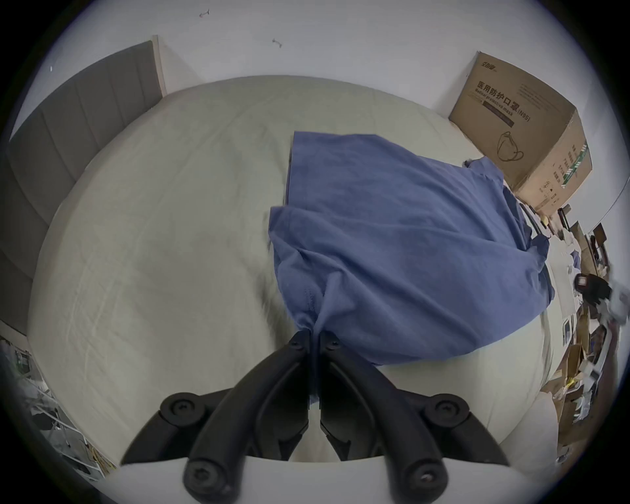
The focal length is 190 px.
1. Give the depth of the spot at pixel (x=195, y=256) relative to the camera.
16.0 cm.
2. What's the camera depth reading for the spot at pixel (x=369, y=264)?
16.2 cm.
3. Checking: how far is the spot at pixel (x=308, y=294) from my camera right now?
14.2 cm.
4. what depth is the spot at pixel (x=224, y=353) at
12.6 cm.
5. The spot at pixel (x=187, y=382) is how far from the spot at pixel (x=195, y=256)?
11.9 cm.
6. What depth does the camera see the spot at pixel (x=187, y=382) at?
10.8 cm.
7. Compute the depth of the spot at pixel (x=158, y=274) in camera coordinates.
14.6 cm.
